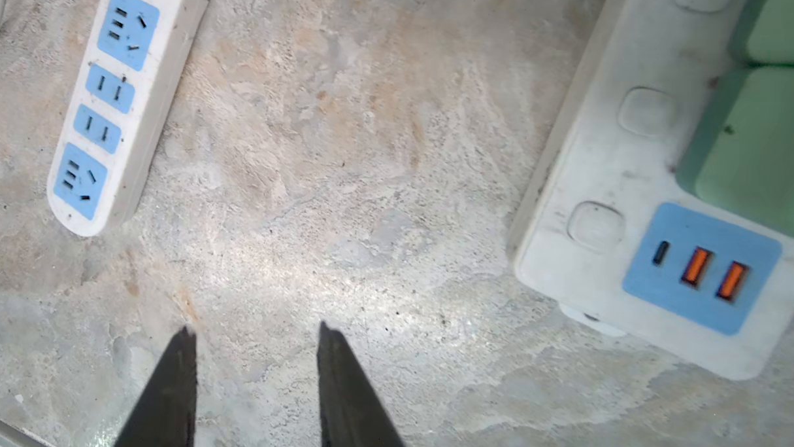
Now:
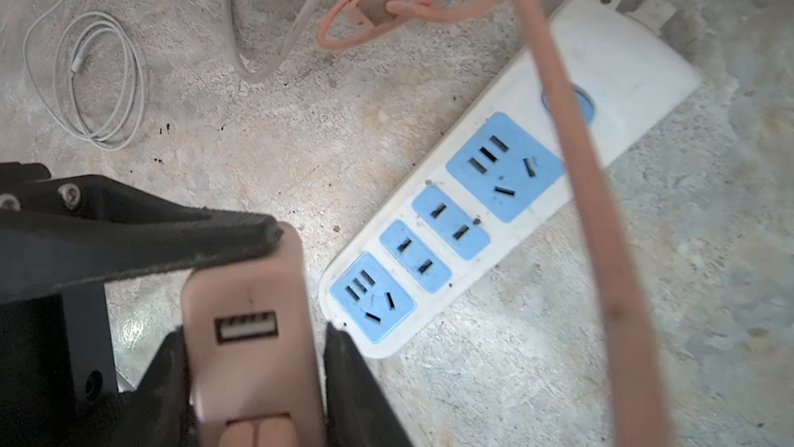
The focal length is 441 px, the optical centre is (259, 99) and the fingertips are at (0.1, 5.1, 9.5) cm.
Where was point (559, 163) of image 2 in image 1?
[155, 9]
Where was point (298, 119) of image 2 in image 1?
[28, 67]
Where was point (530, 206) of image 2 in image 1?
[149, 50]
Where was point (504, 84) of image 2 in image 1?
out of view
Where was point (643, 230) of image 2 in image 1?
[245, 52]
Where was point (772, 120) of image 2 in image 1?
out of view
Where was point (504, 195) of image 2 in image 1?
[133, 50]
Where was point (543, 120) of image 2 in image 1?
out of view
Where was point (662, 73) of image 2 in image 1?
out of view
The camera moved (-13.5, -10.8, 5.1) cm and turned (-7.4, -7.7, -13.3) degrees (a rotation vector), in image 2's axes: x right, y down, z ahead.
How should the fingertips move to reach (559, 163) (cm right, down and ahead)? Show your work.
In image 1: (155, 9)
Lens distortion: small
Without the rotation = (155, 9) rotated by (7.4, 7.7, 13.3) degrees = (243, -65)
Disparity in x = 243 - 559 = -316 px
Pixels from centre = 243 - 259 = -16 px
Depth = (focal length * move right - pixels from centre * move ahead) / disparity = (441 * (-13.5) - (-16) * 5.1) / (-316) = (-5953.5 - (-81.6)) / (-316) = -5871.9 / (-316) = 18.6 cm
Right of the camera: about 12.7 cm
Down from the camera: about 2.5 cm
Offset = (right, down, depth) - fingertips = (12.7, 2.5, 18.6) - (0.1, 5.1, 9.5) = (12.6, -2.6, 9.1) cm
Between the fingers? no
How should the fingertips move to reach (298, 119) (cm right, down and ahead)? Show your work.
In image 1: (28, 67)
Lens distortion: small
Without the rotation = (28, 67) rotated by (7.4, 7.7, 13.3) degrees = (113, -32)
Disparity in x = 113 - 298 = -185 px
Pixels from centre = 113 - 259 = -146 px
Depth = (focal length * move right - pixels from centre * move ahead) / disparity = (441 * (-13.5) - (-146) * 5.1) / (-185) = (-5953.5 - (-744.6)) / (-185) = -5208.9 / (-185) = 28.2 cm
Right of the camera = (x - centre x) * depth / focal length = (298 - 259) * 28.2 / 441 = 2.5 cm
Down from the camera = (y - centre y) * depth / focal length = (119 - 99) * 28.2 / 441 = 1.3 cm
Offset = (right, down, depth) - fingertips = (2.5, 1.3, 28.2) - (0.1, 5.1, 9.5) = (2.4, -3.8, 18.7) cm
Between the fingers? no
